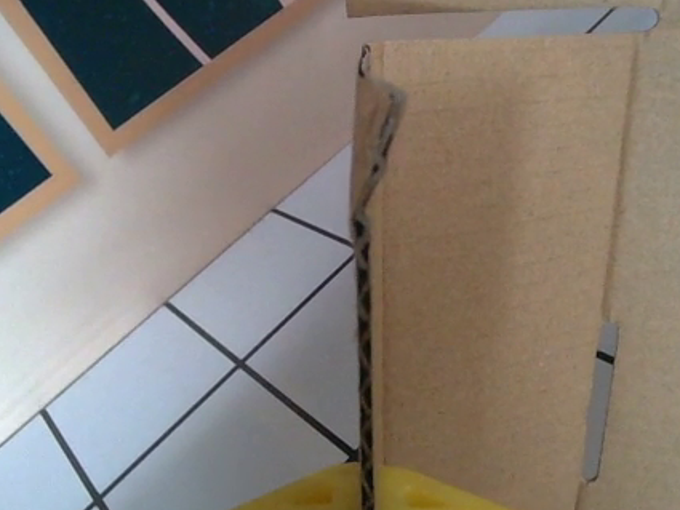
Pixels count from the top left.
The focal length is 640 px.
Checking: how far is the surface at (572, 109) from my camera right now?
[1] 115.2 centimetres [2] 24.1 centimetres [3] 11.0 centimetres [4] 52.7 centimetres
3
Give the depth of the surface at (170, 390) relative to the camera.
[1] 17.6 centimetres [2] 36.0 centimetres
2
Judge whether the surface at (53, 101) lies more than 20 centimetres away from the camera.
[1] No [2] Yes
2
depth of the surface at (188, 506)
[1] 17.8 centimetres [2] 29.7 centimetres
2
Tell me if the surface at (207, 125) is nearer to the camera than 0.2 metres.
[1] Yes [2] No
2
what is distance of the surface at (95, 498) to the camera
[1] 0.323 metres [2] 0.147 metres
1
